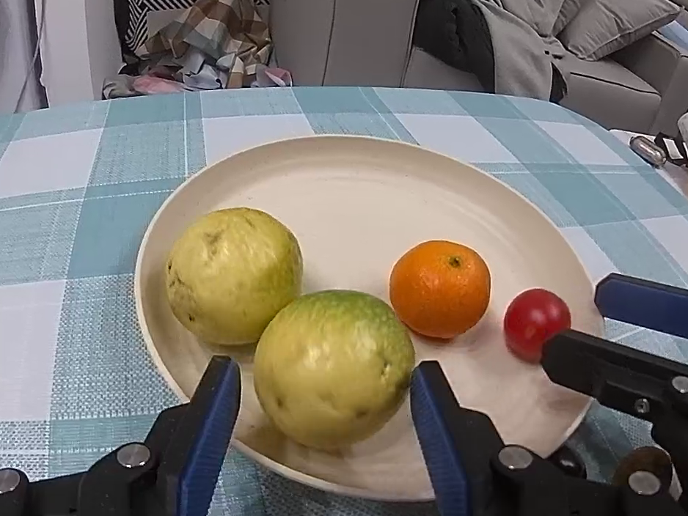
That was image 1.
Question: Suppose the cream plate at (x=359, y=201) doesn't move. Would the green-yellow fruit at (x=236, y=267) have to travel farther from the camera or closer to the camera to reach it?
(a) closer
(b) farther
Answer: b

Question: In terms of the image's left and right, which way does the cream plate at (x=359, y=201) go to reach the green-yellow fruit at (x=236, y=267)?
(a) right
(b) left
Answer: b

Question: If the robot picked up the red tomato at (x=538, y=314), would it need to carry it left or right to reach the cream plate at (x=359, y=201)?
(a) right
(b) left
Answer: b

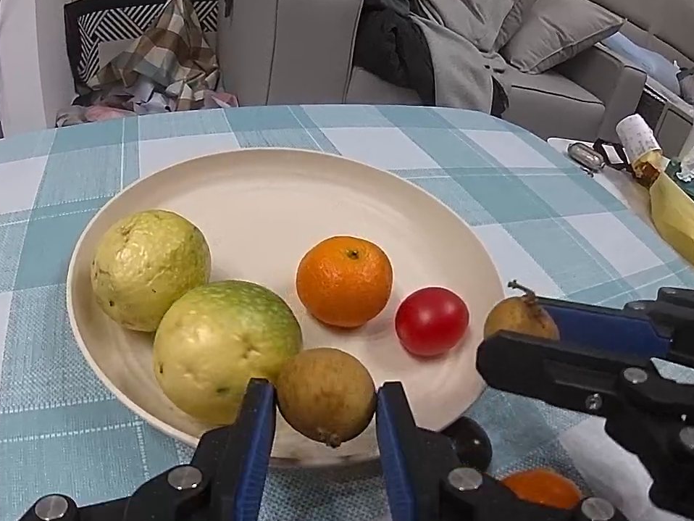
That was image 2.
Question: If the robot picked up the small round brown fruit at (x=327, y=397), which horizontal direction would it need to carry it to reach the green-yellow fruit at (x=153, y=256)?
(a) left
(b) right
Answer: a

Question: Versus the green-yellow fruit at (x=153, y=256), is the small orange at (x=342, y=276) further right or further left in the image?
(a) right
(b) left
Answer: a

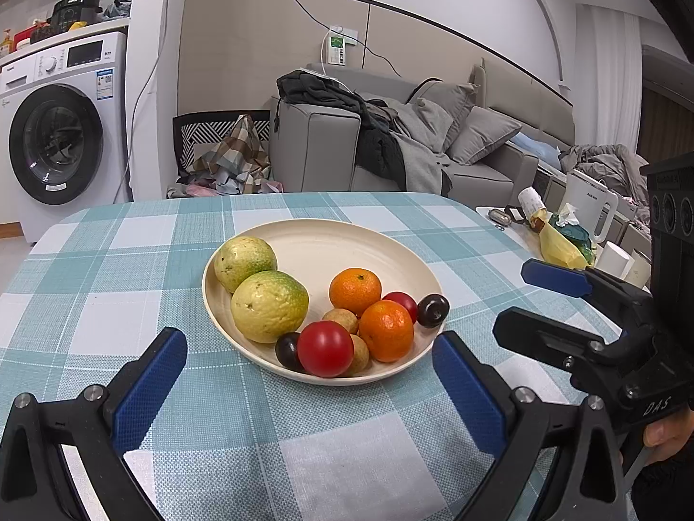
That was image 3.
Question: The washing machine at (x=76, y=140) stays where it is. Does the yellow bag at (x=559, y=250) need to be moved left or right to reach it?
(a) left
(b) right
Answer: a

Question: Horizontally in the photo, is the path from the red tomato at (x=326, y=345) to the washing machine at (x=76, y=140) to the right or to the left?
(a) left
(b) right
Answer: a

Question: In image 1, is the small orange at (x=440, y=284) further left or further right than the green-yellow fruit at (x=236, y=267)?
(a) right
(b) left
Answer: a

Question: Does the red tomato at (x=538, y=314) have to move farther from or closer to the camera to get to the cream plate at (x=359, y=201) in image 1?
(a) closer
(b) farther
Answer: b

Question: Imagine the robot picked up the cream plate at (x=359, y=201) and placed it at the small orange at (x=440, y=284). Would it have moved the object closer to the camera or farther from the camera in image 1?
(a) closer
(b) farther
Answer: a

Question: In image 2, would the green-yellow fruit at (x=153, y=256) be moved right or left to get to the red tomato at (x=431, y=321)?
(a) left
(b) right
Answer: b

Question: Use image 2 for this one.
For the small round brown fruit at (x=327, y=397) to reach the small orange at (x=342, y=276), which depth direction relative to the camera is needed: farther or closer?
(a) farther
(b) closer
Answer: a

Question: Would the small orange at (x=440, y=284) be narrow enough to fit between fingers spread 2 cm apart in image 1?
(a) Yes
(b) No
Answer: b

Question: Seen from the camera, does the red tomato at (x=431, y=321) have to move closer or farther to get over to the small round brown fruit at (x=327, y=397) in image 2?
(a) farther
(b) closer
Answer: b

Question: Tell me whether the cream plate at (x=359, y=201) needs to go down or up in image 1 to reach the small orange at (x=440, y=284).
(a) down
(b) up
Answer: a

